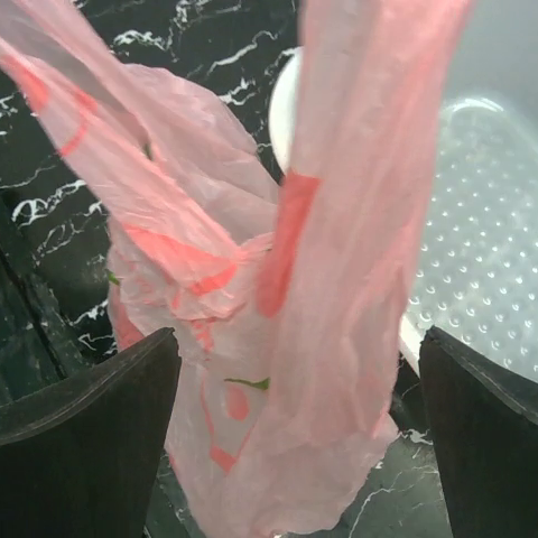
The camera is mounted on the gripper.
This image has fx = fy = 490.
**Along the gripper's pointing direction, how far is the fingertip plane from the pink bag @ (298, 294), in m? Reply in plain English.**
Along where the gripper points, the separation between its tips and the pink bag @ (298, 294) is 0.014 metres.

